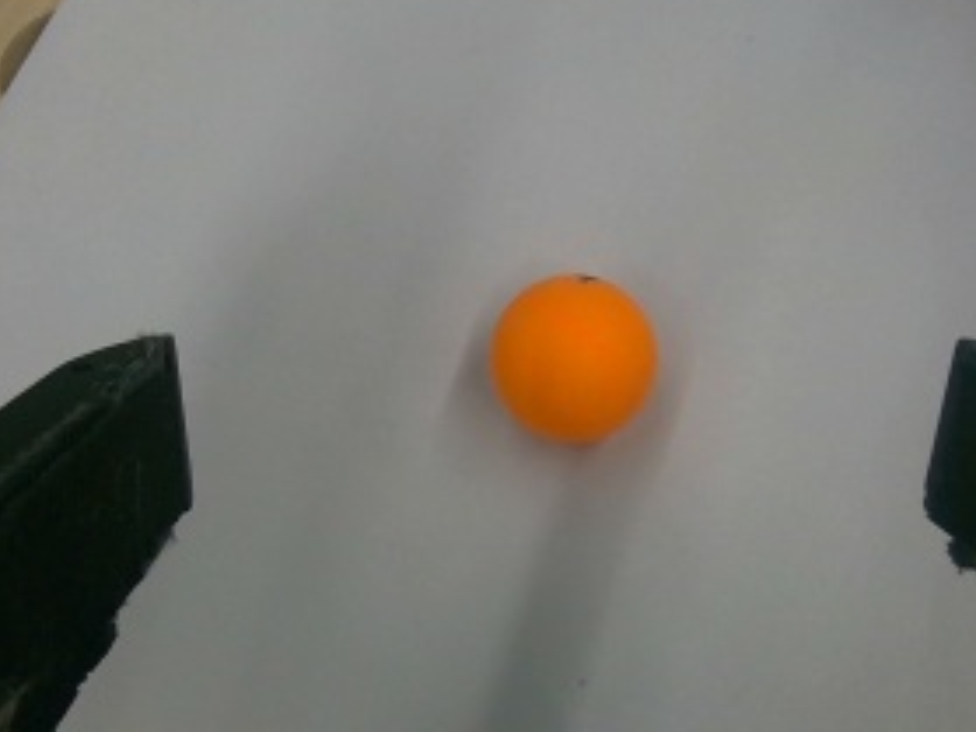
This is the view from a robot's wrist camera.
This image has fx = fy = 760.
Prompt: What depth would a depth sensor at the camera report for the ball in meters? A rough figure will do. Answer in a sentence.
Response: Its depth is about 0.17 m.

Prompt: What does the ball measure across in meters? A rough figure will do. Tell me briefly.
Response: 0.04 m or so.

